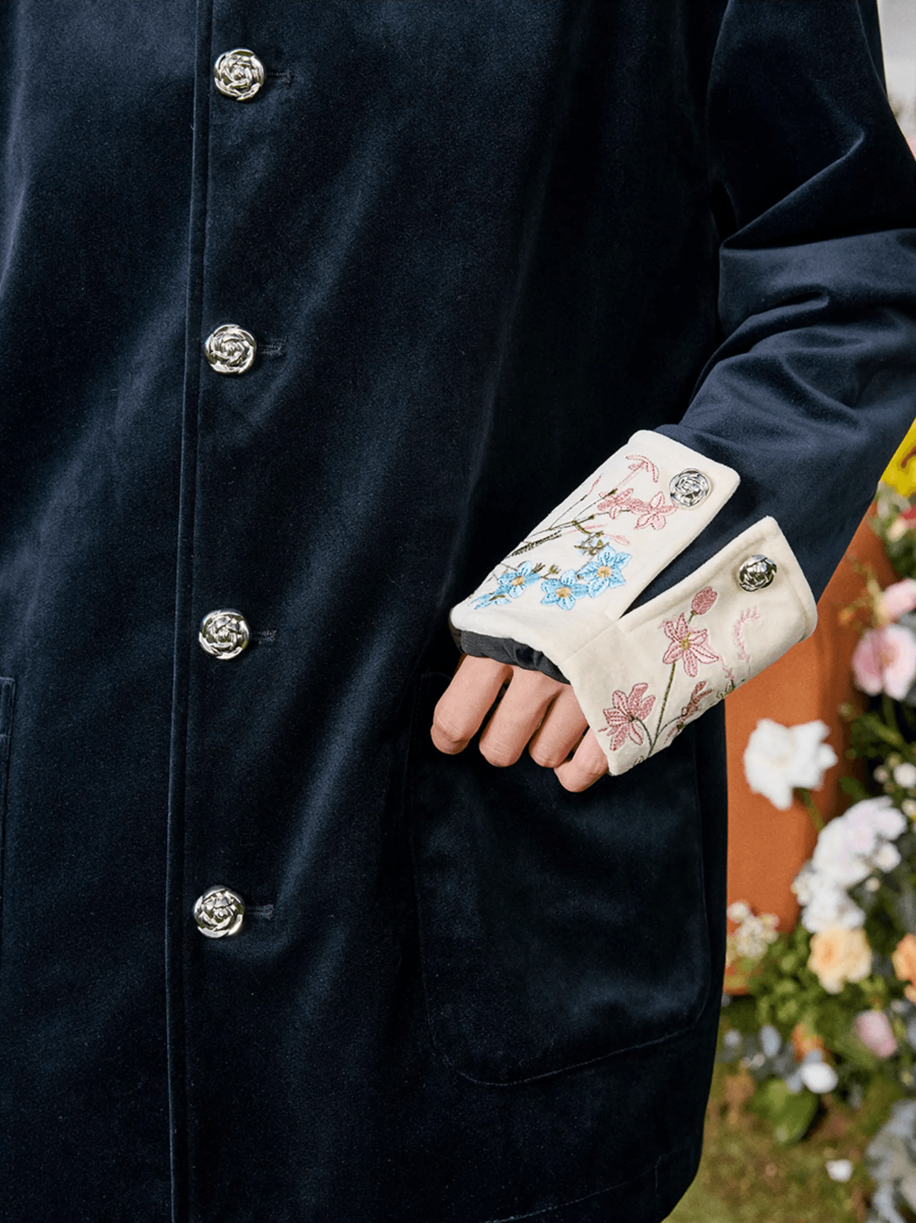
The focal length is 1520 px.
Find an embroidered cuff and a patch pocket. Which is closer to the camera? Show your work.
Embroidered cuff: at (664, 630), depth ≈ 62.3 cm
Patch pocket: at (555, 907), depth ≈ 69.1 cm
Compare the depths: 62.3 < 69.1
Answer: embroidered cuff
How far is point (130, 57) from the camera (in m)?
0.671
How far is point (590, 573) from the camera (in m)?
0.620
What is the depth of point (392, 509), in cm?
65.5
